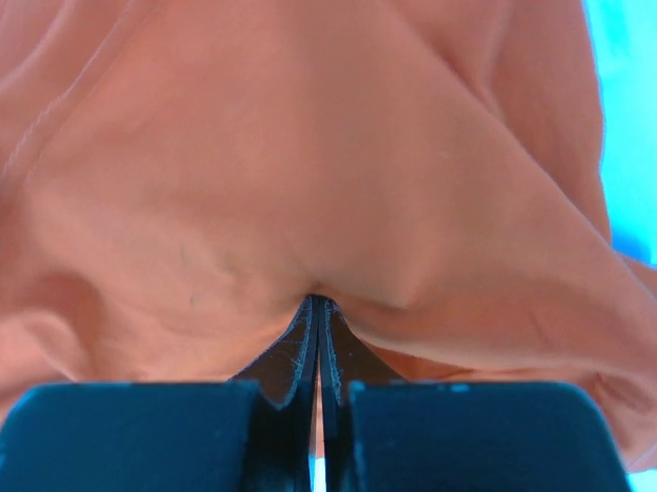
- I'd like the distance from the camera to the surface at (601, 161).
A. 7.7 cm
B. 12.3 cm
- B
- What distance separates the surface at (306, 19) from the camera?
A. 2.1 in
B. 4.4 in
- B
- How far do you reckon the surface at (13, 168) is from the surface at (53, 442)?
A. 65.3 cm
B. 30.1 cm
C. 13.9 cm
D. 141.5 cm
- C
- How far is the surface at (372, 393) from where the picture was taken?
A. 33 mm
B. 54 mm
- A
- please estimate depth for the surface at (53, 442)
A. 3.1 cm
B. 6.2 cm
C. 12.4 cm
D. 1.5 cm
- A
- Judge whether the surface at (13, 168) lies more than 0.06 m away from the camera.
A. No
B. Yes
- B
